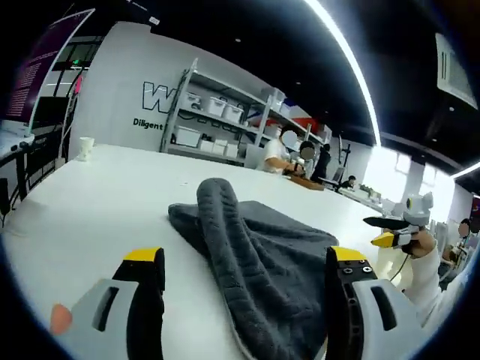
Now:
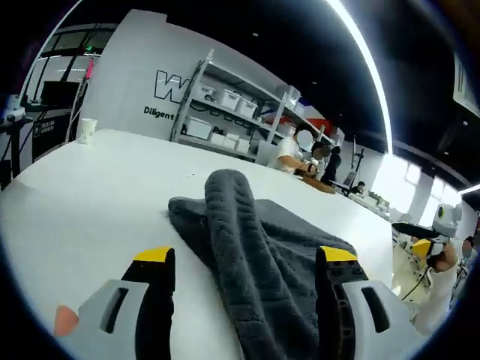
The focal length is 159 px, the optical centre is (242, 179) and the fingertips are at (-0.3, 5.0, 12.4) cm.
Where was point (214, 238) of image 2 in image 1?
[206, 232]
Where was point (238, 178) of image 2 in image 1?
[223, 184]
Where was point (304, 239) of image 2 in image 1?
[284, 232]
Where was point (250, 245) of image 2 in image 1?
[233, 236]
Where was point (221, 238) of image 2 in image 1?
[210, 231]
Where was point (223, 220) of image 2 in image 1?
[211, 218]
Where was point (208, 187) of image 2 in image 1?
[199, 193]
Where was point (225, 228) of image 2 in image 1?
[213, 223]
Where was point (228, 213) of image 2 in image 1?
[215, 212]
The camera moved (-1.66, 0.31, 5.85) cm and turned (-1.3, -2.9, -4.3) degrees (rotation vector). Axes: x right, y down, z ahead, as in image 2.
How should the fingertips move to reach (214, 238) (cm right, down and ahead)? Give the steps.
Match in image 1: (206, 232)
Lens distortion: small
With the camera's turn undone = (206, 232) rotated by (1.3, 2.9, 4.3) degrees = (211, 225)
Shift in y = 225 - 238 = -13 px
Pixels from centre = 225 - 179 = 46 px
Depth = (focal length × move down - pixels from centre × move ahead) / shift = (159 × 0.31 - 46 × 5.85) / (-13) = (49.29 - 269.1) / (-13) = -219.81 / (-13) = 16.9 cm
Right of the camera ≈ -3.2 cm
Down from the camera ≈ 6.7 cm
Offset = (right, down, depth) - fingertips = (-3.2, 6.7, 16.9) - (-0.3, 5.0, 12.4) = (-2.9, 1.7, 4.5) cm
Between the fingers? no
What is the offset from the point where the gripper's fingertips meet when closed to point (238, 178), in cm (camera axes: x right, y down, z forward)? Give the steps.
Match in image 1: (223, 184)
Lens distortion: small
With the camera's turn undone = (223, 184) rotated by (1.3, 2.9, 4.3) degrees = (231, 179)
Shift in x = 231 - 238 = -7 px, too small to triangulate
Depth by eye ≈ 25.0 cm
Right of the camera = (x - centre x) × depth / focal length = (238 - 242) × 25.0 / 159 = -0.6 cm
Down from the camera = (y - centre y) × depth / focal length = (178 - 179) × 25.0 / 159 = -0.2 cm
Offset = (right, down, depth) - fingertips = (-0.6, -0.2, 25.0) - (-0.3, 5.0, 12.4) = (-0.3, -5.2, 12.6) cm
Between the fingers? no
